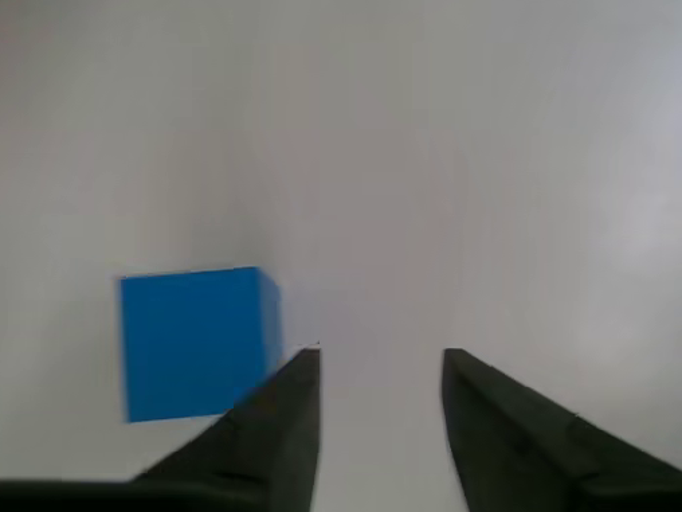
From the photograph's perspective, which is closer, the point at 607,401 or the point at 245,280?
the point at 245,280

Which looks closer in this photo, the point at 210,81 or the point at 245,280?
the point at 245,280

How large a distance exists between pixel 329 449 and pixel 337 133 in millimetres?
131

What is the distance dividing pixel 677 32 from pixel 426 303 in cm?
17.7

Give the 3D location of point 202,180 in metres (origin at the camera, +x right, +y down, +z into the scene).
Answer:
(-0.057, -0.031, 0.216)

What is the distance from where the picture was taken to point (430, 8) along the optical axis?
0.784 feet

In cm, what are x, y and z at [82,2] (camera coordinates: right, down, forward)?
(-10.9, -10.7, 22.3)

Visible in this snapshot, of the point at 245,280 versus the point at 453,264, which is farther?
the point at 453,264

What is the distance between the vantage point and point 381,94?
0.230 m

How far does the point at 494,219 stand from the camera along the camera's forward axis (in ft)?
0.746

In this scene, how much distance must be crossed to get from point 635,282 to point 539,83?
0.098 metres

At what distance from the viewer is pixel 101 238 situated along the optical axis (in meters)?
0.208

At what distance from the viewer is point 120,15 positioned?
224mm

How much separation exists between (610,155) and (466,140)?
0.067 metres

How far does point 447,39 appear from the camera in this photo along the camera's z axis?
0.238m

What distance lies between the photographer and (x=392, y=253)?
22.0 cm

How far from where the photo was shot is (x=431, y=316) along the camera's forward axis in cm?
21.8
